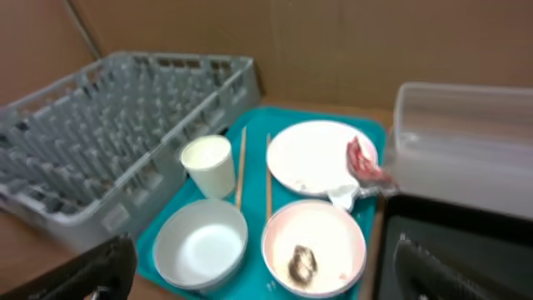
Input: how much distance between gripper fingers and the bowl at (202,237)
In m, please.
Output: Roughly 0.327 m.
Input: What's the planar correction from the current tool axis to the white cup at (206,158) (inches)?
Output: You'd move 3.7 in left and 4.8 in down.
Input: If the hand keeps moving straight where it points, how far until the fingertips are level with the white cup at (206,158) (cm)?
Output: The white cup at (206,158) is 31.1 cm ahead.
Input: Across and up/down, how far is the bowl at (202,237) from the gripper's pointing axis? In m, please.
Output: The gripper should go 0.092 m left and 0.210 m down.
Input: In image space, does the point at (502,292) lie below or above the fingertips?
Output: In the photo, the point at (502,292) is below the fingertips.
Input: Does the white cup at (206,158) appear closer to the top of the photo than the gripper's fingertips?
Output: Yes.
